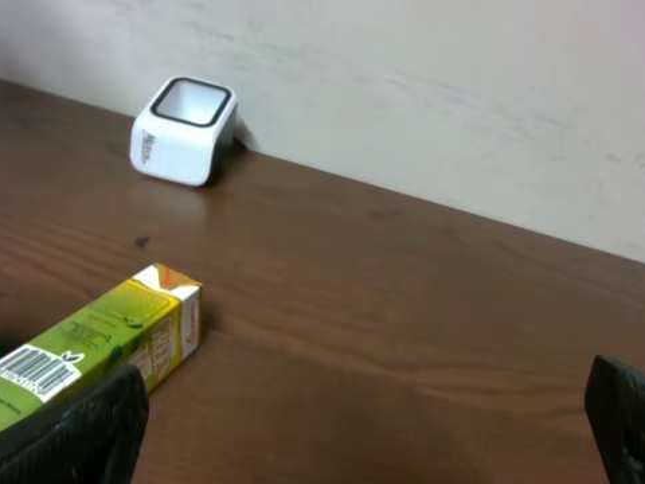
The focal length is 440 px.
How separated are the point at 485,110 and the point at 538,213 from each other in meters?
0.169

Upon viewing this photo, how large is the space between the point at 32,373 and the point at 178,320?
77mm

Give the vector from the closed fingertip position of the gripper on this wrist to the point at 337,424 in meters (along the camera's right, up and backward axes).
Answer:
(0.003, -0.082, -0.184)

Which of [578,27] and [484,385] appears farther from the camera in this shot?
[578,27]

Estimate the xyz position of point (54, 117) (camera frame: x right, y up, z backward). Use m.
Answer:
(-0.336, 0.157, -0.575)

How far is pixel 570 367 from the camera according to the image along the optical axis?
36.9cm

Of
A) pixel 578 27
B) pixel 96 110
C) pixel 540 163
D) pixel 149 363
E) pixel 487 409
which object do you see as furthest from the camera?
pixel 96 110

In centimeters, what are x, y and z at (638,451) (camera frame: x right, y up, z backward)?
(6.0, -4.0, -7.8)

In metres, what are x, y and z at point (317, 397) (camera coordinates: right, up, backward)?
(-0.002, -0.104, -0.294)

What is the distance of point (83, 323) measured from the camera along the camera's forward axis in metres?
0.235

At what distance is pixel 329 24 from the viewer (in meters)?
0.530

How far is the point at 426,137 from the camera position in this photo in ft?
1.886

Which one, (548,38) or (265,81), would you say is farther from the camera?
(265,81)

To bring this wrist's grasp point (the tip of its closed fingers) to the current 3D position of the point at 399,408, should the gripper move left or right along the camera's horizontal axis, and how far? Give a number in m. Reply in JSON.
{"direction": "right", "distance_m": 0.046}

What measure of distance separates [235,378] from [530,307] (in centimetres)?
31.0

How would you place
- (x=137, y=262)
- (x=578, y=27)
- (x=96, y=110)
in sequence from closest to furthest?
(x=137, y=262), (x=578, y=27), (x=96, y=110)

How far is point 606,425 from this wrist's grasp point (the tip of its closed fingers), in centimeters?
5.1

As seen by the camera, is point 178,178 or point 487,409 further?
point 178,178

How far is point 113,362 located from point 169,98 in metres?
0.365

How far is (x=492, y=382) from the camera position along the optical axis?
1.102 ft

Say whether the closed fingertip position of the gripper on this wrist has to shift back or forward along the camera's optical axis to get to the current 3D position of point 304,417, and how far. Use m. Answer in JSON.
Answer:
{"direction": "forward", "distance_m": 0.184}

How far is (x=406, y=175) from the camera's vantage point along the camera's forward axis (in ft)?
1.984

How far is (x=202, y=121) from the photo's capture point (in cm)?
49.6

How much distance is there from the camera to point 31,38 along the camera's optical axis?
1.992 feet

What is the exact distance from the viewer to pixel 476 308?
417 millimetres

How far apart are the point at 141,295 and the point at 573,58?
0.536 metres

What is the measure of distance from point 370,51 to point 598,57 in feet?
0.907
